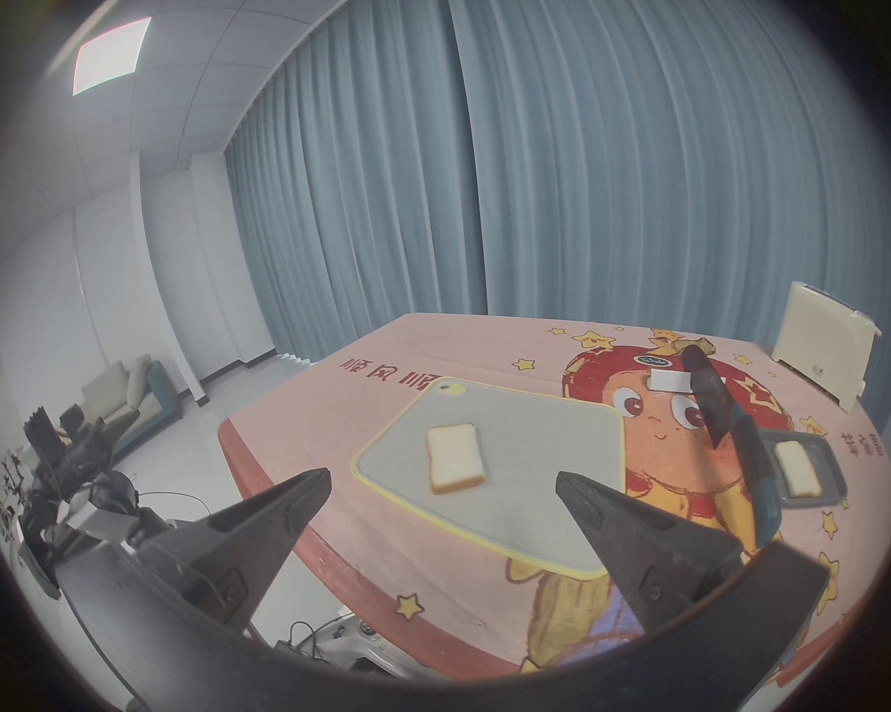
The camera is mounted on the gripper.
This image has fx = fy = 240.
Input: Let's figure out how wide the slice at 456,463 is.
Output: 4.8 centimetres
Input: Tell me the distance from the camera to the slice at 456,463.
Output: 21.0 centimetres
